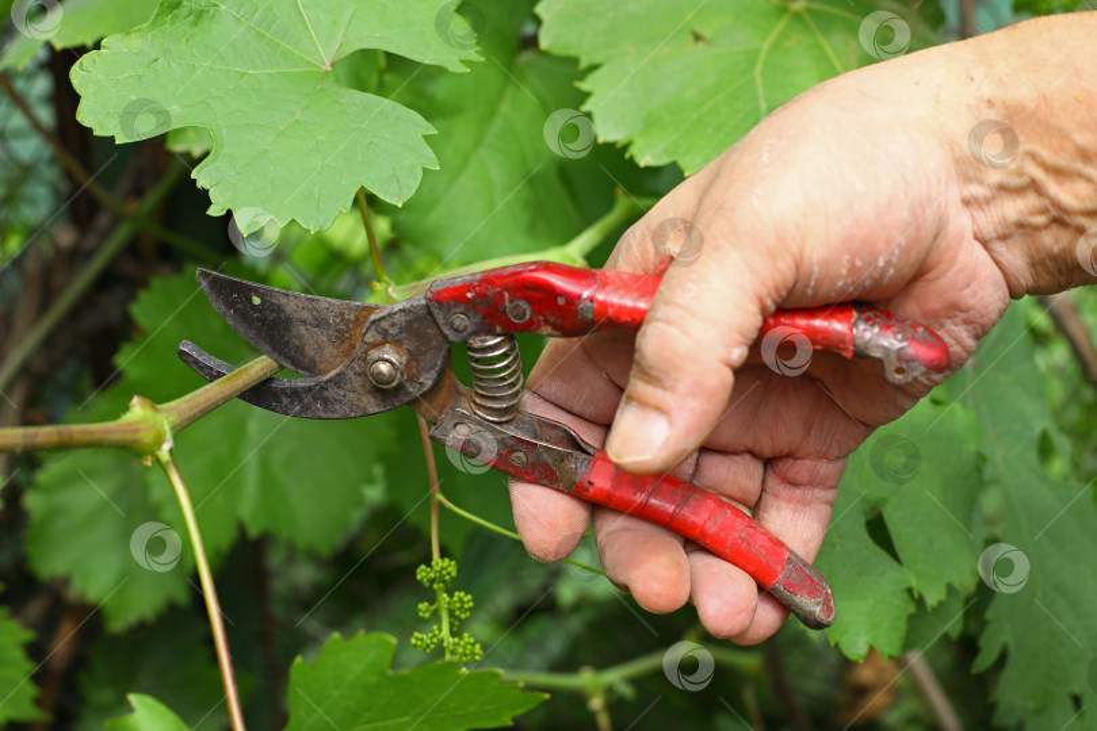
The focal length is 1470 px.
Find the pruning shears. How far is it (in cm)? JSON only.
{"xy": [493, 414], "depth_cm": 40.2}
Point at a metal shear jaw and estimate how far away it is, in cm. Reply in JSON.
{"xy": [331, 351], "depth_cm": 39.2}
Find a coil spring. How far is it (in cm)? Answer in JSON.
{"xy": [496, 377], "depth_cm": 39.4}
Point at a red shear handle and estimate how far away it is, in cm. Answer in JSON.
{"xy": [630, 306], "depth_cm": 37.1}
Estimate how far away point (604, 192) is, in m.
0.51
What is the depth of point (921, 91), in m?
0.40
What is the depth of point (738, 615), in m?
0.41
